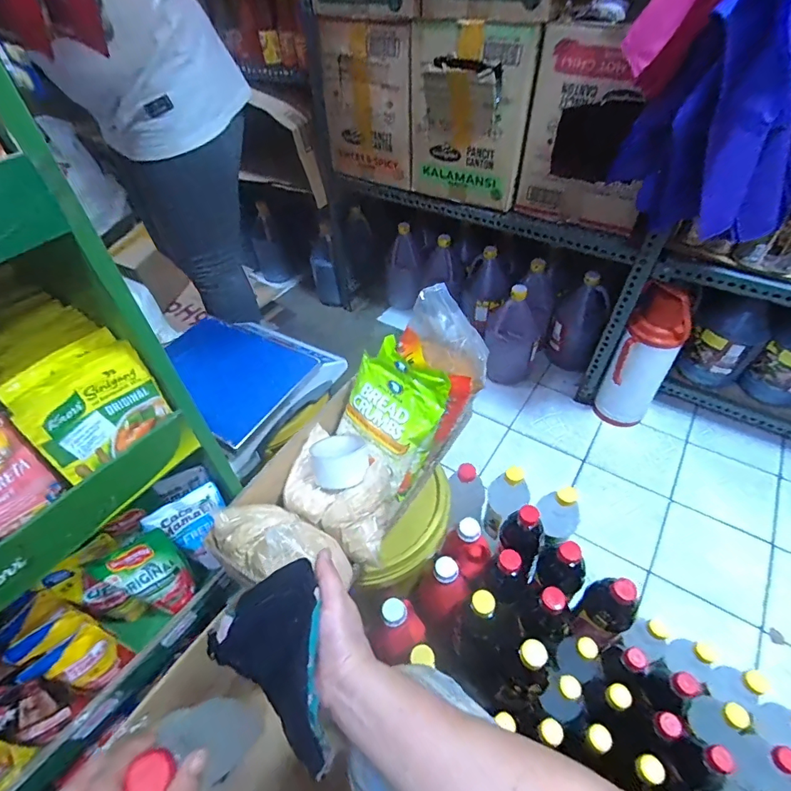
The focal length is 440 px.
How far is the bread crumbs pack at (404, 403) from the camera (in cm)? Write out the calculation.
Edges: (358, 369), (437, 430)
Physical size ~ 15.1 cm
Apparent size = sqrt((437 - 358)**2 + (430 - 369)**2) = 100 px
Distance = focal length * physical size / apparent size = 440 * 15.1 / 100 = 66.4 cm
